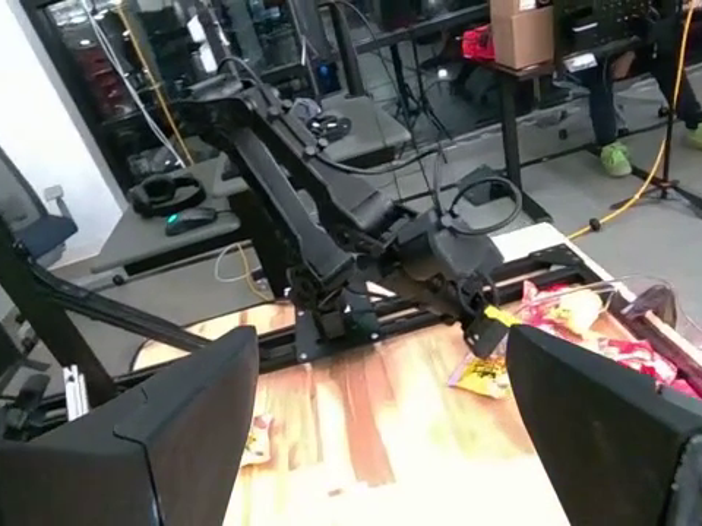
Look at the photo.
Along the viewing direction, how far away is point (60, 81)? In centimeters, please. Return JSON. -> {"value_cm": 300.7}
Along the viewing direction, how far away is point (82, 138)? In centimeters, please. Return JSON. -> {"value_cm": 308.8}
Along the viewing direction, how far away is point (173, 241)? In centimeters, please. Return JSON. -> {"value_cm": 107.2}
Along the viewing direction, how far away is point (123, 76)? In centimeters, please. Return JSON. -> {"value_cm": 320.4}
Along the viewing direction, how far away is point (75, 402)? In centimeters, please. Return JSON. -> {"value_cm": 64.7}
